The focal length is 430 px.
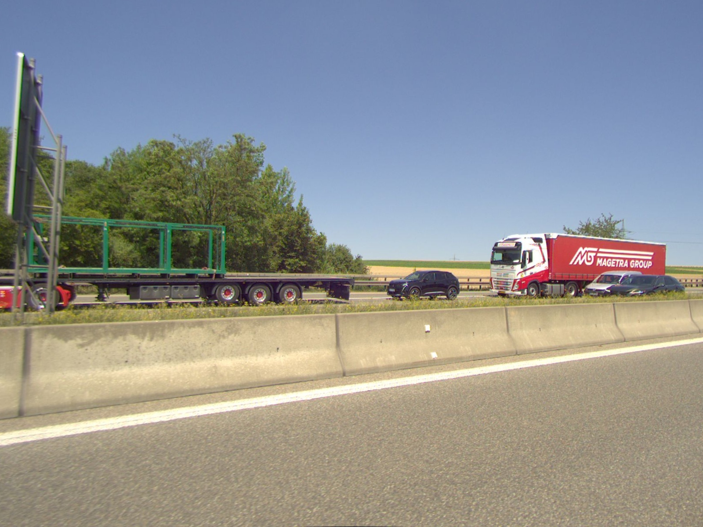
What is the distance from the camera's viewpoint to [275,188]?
45.0m

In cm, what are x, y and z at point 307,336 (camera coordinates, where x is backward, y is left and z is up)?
(-588, 60, -95)

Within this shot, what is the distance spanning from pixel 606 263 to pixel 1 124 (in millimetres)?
33363

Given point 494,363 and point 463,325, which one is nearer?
point 494,363

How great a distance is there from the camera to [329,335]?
604 centimetres

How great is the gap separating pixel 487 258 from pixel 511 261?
7.39 ft

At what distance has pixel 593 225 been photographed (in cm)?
5512

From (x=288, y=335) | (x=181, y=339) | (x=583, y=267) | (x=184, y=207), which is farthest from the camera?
(x=184, y=207)

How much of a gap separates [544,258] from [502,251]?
259 centimetres

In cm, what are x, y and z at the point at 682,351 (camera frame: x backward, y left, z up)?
(-793, -612, -158)

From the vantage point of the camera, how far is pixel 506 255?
27771 mm

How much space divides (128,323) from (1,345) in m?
1.11

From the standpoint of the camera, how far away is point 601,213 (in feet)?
184

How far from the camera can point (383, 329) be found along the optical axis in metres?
6.49

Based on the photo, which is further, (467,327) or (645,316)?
(645,316)

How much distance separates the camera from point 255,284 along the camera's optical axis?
57.9 ft

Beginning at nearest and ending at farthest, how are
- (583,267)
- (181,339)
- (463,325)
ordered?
(181,339)
(463,325)
(583,267)

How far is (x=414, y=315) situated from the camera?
6860 mm

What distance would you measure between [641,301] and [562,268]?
18663mm

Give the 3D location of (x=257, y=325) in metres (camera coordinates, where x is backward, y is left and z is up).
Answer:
(-5.57, 1.20, -0.77)

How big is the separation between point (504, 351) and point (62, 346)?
6.46m

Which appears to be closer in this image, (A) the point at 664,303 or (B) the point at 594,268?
(A) the point at 664,303

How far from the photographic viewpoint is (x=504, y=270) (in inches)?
1042
